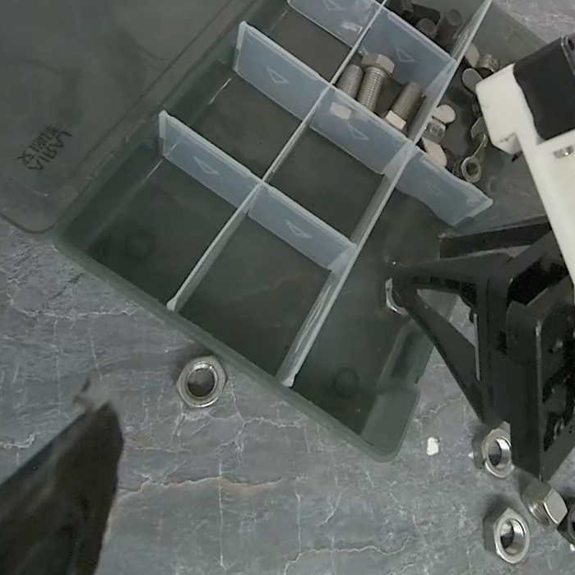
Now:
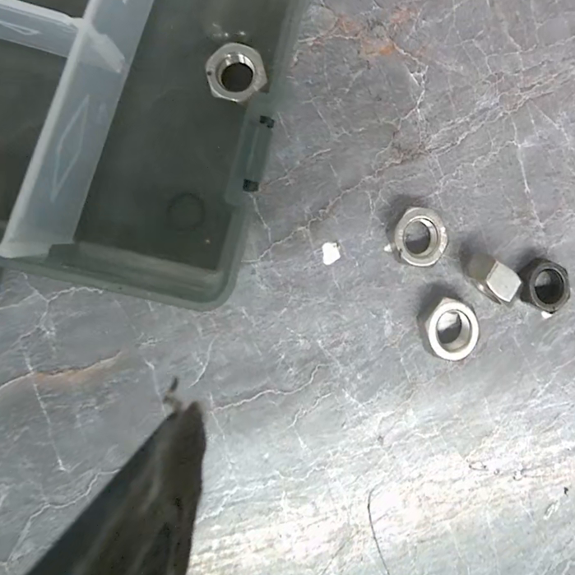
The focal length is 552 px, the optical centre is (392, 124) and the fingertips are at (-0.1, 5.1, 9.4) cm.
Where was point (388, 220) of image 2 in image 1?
[475, 433]
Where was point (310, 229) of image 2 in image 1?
[422, 422]
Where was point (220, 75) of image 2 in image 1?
[393, 292]
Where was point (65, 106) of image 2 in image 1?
[335, 295]
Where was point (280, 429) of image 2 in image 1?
out of view
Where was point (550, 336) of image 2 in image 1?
[574, 568]
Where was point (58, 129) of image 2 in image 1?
[328, 308]
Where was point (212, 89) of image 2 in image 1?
[386, 301]
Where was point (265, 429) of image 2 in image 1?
out of view
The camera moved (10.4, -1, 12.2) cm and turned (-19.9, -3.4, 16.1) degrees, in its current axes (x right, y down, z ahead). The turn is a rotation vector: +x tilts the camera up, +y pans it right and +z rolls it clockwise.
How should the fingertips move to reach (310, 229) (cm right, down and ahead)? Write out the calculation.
In image 1: (422, 422)
Lens distortion: small
With the camera's turn undone = (422, 422) rotated by (19.9, 3.4, -16.1) degrees = (498, 188)
Parallax in x = 498 − 310 = 188 px
Pixels from centre = 498 − 392 = 106 px
Depth = (focal length × move right − pixels from centre × move ahead) ÷ parallax = (552 × 10.4 − 106 × 12.2) ÷ 188 = (5740.8 − 1293.2) ÷ 188 = 4447.6 ÷ 188 = 23.7 cm
Right of the camera ≈ -3.5 cm
Down from the camera ≈ 4.2 cm
Offset = (right, down, depth) − fingertips = (-3.5, 4.2, 23.7) − (-0.1, 5.1, 9.4) = (-3.4, -0.9, 14.3) cm
Would the fingertips close on that exact spot? no
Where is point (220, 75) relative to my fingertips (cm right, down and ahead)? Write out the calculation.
In image 1: (393, 292)
Lens distortion: small
With the camera's turn undone = (393, 292) rotated by (19.9, 3.4, -16.1) degrees = (443, 87)
Parallax in x = 443 − 220 = 223 px
Pixels from centre = 443 − 392 = 51 px
Depth = (focal length × move right − pixels from centre × move ahead) ÷ parallax = (552 × 10.4 − 51 × 12.2) ÷ 223 = (5740.8 − 622.2) ÷ 223 = 5118.6 ÷ 223 = 23.0 cm
Right of the camera = (x − centre x) × depth ÷ focal length = (220 − 392) × 23.0 ÷ 552 = -7.2 cm
Down from the camera = (y − centre y) × depth ÷ focal length = (75 − 124) × 23.0 ÷ 552 = -2.0 cm
Offset = (right, down, depth) − fingertips = (-7.2, -2.0, 23.0) − (-0.1, 5.1, 9.4) = (-7.1, -7.1, 13.6) cm
Would the fingertips close on that exact spot? no
